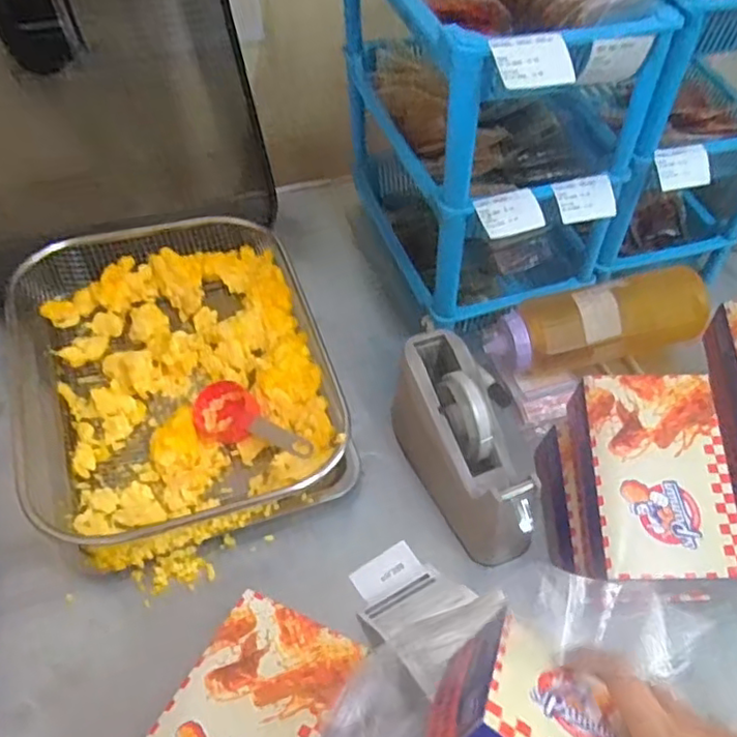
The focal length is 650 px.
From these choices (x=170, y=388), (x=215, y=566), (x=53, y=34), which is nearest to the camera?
(x=215, y=566)

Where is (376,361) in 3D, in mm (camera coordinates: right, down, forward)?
(12, -4, 735)

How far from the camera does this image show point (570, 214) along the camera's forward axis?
23.59 inches

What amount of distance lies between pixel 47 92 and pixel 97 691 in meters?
0.64

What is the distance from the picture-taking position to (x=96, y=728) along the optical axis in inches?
20.12

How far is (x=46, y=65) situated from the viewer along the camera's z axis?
0.80 metres

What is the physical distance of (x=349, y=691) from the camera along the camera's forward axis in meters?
0.46

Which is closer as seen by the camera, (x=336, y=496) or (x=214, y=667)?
(x=214, y=667)

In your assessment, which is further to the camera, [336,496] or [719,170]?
[719,170]

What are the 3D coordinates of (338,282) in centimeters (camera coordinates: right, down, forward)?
(-3.0, -9.9, 81.2)

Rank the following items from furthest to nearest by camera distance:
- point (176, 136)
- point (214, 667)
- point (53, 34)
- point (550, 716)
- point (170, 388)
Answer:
point (176, 136), point (53, 34), point (170, 388), point (214, 667), point (550, 716)

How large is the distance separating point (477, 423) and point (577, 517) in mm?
117

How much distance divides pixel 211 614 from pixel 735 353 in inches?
20.77

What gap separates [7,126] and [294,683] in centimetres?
68.4

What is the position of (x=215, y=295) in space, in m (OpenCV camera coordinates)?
(-0.167, -0.077, 0.781)

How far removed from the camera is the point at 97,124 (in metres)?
0.84

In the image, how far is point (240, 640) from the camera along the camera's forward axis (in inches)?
19.10

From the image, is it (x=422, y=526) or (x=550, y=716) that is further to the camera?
(x=422, y=526)

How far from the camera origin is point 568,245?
0.74 metres

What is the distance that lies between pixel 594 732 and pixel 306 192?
75.2 cm

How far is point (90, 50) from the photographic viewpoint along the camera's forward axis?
0.80 m

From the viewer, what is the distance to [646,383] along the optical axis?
1.731ft

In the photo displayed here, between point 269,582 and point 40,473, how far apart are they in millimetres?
233
